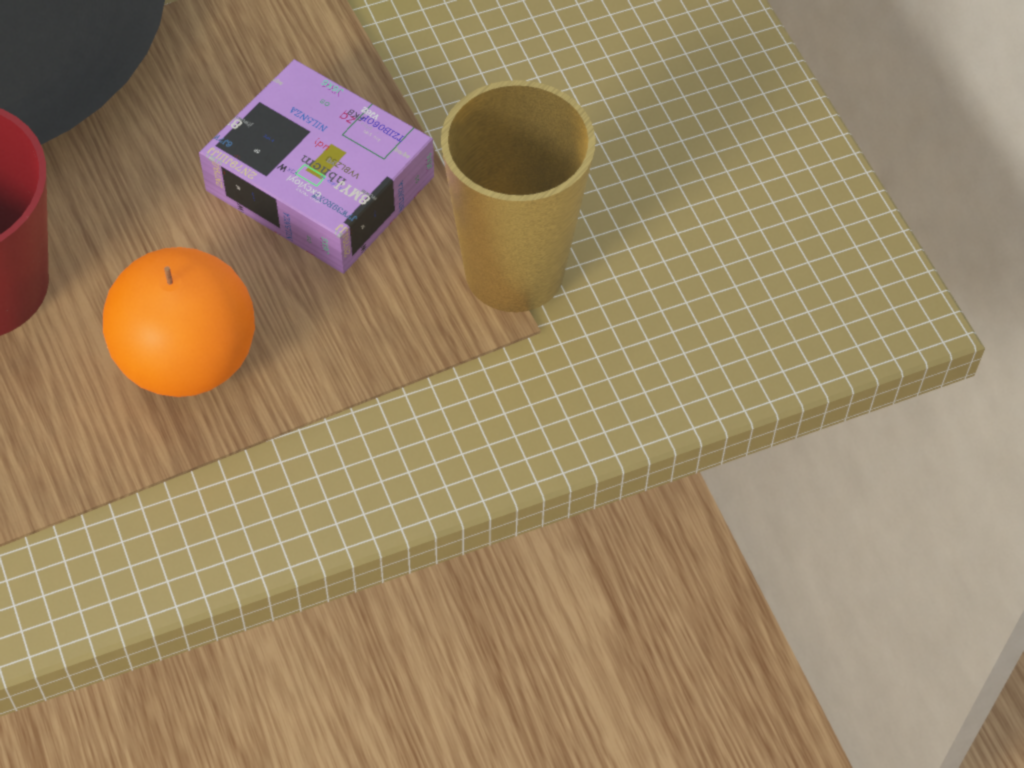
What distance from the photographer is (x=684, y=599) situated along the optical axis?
1709 mm

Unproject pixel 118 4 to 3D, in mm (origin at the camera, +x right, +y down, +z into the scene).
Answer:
(-197, -190, 1000)

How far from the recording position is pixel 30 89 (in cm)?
98.1

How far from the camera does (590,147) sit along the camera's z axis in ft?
2.782

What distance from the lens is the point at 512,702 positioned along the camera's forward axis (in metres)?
1.657

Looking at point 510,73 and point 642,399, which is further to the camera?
point 510,73

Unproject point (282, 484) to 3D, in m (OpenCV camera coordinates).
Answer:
(-0.100, 0.044, 0.872)

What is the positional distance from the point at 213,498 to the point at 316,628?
83.7 centimetres

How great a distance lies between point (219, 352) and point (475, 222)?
12.3cm

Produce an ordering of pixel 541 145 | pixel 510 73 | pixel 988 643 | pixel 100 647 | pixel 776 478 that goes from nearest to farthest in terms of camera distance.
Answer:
pixel 100 647 → pixel 541 145 → pixel 510 73 → pixel 988 643 → pixel 776 478

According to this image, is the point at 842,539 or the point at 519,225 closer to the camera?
the point at 519,225

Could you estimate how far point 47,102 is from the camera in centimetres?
97.0

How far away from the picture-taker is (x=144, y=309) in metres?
0.848

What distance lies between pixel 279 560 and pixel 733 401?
21.5 cm

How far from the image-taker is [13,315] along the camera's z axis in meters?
0.899

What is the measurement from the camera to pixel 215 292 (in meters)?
0.855

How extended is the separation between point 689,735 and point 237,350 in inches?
34.55
